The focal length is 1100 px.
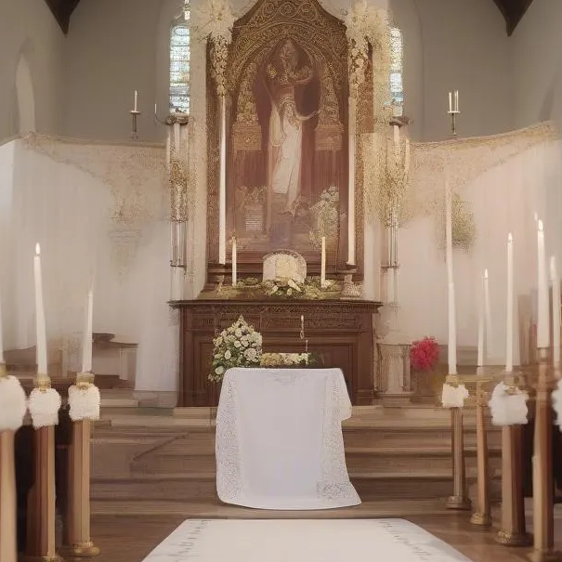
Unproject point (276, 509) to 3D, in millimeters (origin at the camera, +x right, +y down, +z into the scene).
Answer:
(-30, 1427, 6914)

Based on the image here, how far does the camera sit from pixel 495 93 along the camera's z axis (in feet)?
55.1

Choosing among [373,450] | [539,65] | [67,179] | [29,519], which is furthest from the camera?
[539,65]

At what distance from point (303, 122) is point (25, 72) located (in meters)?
4.76

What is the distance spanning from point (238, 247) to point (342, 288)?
1233 millimetres

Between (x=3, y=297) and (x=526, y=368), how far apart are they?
7.09m

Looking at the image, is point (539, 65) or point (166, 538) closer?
point (166, 538)

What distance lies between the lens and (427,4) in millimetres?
16913

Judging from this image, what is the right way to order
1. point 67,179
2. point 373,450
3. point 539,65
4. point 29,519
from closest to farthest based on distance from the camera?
point 29,519 → point 373,450 → point 67,179 → point 539,65

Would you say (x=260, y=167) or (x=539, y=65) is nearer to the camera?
(x=260, y=167)

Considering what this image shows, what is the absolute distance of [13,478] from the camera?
11.1ft

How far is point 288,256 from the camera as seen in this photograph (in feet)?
37.5

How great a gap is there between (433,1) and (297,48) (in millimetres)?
5296

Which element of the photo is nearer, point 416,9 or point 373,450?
point 373,450

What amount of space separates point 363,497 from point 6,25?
28.5 feet

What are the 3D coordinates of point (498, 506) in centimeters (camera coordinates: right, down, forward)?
(142, 147, 724)

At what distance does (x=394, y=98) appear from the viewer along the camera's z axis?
16569 millimetres

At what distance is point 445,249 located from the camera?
491 inches

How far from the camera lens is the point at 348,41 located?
40.6 feet

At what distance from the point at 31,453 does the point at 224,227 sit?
23.4 feet

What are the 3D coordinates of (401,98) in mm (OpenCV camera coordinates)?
(1832, -2763, 16649)

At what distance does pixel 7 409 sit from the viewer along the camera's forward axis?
11.1 feet

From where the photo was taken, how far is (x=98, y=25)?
55.6 ft
